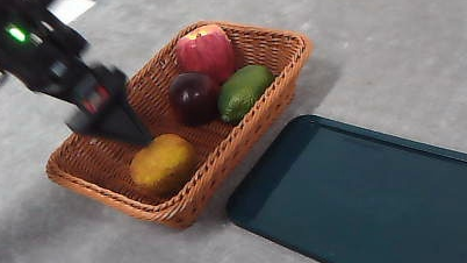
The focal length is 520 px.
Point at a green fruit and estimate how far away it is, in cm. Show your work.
Position in the image: (249, 82)
Opposite edges: (220, 115), (263, 66)
Size in the image = √((263 − 220)² + (115 − 66)²) = 65 px
Real size ≈ 7.5 cm
Depth = focal length × real size ÷ size in the image = 520 × 7.5 ÷ 65 = 60.0 cm
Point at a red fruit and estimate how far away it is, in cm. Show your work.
Position in the image: (205, 49)
Opposite edges: (175, 54), (232, 54)
Size in the image = 232 − 175 = 57 px
Real size ≈ 7.0 cm
Depth = focal length × real size ÷ size in the image = 520 × 7.0 ÷ 57 = 63.9 cm
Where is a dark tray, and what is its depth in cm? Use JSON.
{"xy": [396, 212], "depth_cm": 48.8}
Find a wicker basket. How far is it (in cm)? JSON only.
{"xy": [88, 165], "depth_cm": 58.8}
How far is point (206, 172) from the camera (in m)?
0.502
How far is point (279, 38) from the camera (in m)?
0.623
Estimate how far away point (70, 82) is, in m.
0.450
